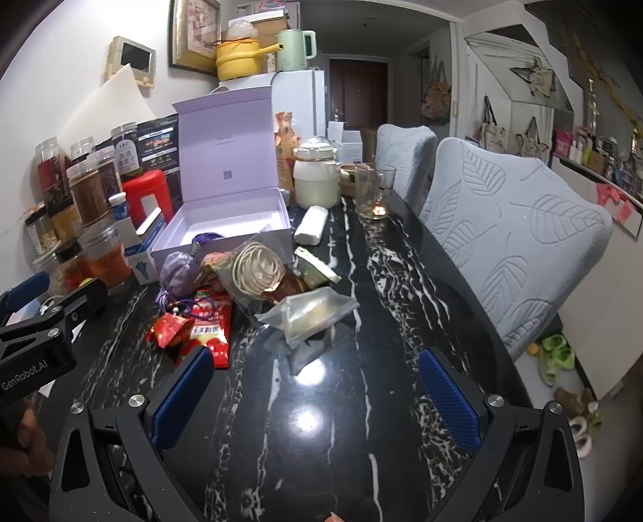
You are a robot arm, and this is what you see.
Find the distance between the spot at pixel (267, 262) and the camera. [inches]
12.1 inches or so.
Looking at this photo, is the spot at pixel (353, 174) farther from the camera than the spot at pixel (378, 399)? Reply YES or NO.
YES
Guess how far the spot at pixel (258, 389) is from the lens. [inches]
Its depth is about 8.3 inches.
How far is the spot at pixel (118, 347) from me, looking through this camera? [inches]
Close to 9.3 inches.
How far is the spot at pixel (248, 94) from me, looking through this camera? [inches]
Around 16.8 inches.
